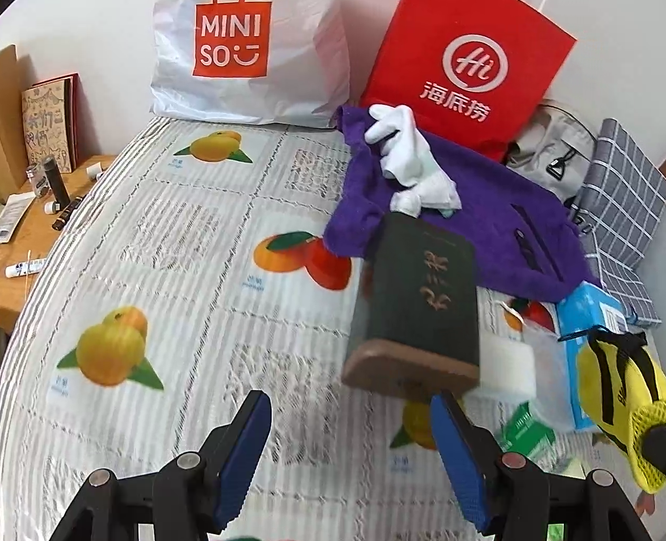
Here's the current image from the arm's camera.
**Question:** Need depth of the point at (602,300) from the camera.
1. 56.9 cm
2. 26.9 cm
**Answer:** 2. 26.9 cm

**Question:** Which one's further back, the point at (530,377) or the point at (542,326)?
1. the point at (542,326)
2. the point at (530,377)
**Answer:** 1. the point at (542,326)

**Question:** For this image, determine the depth of the point at (527,469).
1. 12.4 cm
2. 6.0 cm
**Answer:** 2. 6.0 cm

